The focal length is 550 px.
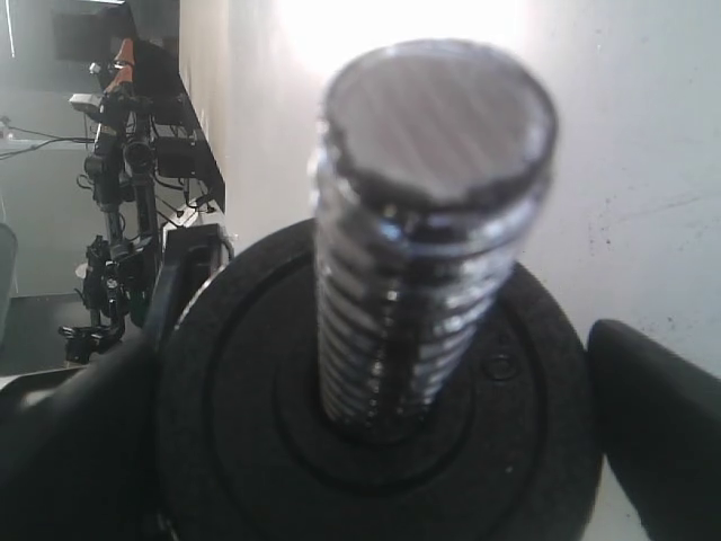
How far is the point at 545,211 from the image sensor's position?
203 mm

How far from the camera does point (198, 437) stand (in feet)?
0.302

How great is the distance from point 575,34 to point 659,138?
54 millimetres

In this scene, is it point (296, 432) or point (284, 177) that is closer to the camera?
point (296, 432)

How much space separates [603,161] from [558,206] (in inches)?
0.96

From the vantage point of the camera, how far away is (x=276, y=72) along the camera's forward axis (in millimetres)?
634

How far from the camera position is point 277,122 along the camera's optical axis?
62.9 centimetres

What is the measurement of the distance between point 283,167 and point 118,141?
0.827 metres

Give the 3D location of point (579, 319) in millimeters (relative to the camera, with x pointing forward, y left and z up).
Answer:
(187, -74, -25)

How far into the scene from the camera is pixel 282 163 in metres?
0.600

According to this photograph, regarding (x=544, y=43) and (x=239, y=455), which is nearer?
(x=239, y=455)

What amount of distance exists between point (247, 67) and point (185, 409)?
791mm

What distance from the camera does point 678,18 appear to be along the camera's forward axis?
0.154 m

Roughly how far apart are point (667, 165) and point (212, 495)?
0.143m

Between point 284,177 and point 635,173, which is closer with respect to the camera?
point 635,173

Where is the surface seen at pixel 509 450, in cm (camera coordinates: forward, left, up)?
(9.3, -2.5, -3.4)

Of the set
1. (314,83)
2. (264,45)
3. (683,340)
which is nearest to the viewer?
(683,340)

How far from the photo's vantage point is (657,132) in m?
0.160

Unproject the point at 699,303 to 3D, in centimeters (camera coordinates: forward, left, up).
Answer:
(14.7, -8.9, -1.5)

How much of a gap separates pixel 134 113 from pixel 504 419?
139.5 cm

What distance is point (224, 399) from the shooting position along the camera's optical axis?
0.309ft

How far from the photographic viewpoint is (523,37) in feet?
0.715

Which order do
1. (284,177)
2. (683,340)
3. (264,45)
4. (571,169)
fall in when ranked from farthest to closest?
(264,45), (284,177), (571,169), (683,340)
